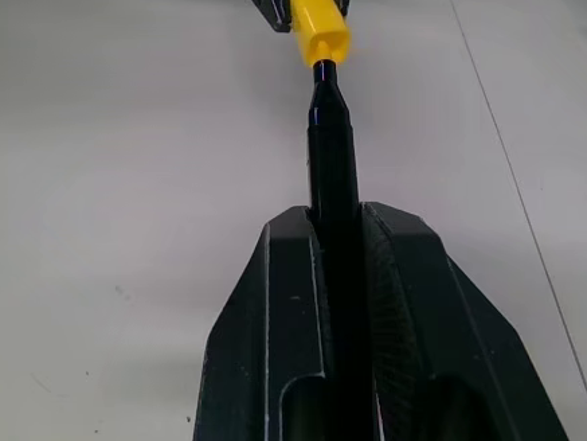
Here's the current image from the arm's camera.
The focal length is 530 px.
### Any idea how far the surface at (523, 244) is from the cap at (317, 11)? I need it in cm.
18.9

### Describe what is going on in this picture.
A dark gripper holds a slim black pen-like object between its two jaws. The object's tip is right by a yellow piece, which has dark parts on either side of it at the top of the view. Behind them is a pale surface with a thin dark line and a few small specks.

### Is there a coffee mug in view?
No, there is no coffee mug in view.

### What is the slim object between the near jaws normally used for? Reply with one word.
Writing

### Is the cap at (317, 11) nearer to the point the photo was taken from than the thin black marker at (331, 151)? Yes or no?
No

